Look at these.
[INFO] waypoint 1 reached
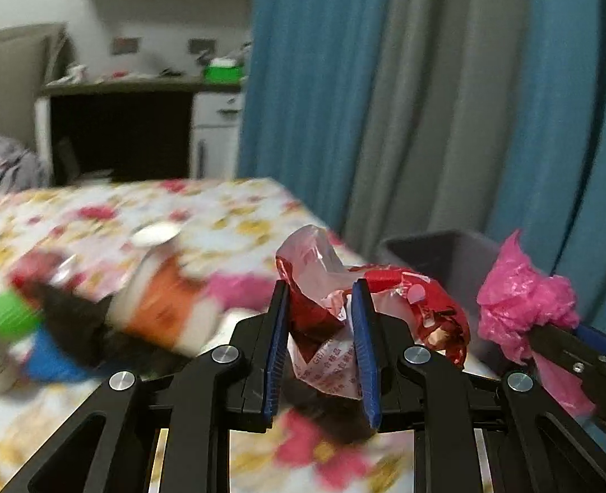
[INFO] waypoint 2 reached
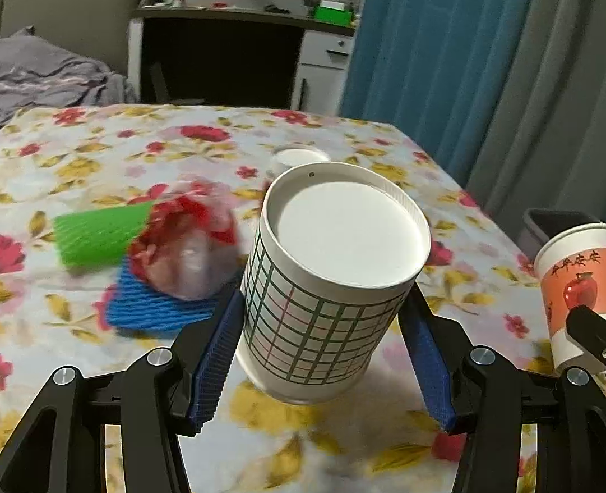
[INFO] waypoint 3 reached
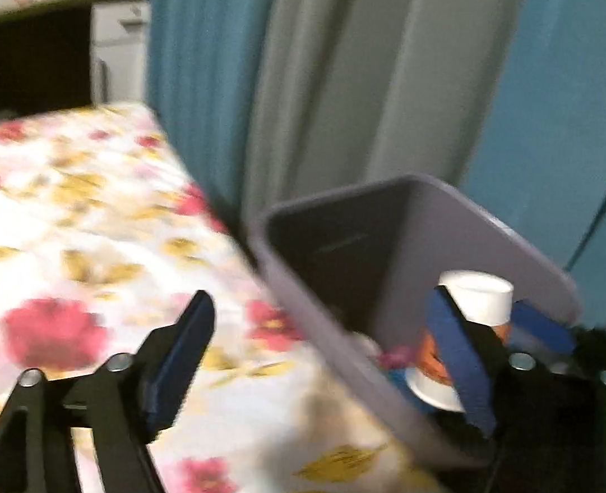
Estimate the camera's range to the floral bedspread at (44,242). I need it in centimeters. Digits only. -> 23.2
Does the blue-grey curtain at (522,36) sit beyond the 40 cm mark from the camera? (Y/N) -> N
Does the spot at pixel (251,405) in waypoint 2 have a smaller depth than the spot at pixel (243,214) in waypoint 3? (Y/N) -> Y
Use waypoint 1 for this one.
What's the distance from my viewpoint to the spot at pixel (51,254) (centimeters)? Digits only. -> 26.5
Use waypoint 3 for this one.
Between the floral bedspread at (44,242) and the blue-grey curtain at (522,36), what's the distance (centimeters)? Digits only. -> 48.8
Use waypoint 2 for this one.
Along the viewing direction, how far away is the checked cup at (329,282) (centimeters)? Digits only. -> 8.5
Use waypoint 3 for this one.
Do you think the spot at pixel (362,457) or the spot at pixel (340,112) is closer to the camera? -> spot at pixel (362,457)
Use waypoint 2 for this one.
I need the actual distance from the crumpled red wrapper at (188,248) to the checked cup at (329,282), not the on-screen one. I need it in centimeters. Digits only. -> 15.9
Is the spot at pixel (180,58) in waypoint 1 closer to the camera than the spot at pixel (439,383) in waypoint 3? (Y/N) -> N
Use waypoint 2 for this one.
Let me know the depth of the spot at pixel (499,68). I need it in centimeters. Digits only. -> 51.3
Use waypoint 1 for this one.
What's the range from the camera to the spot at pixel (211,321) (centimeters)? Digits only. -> 27.1
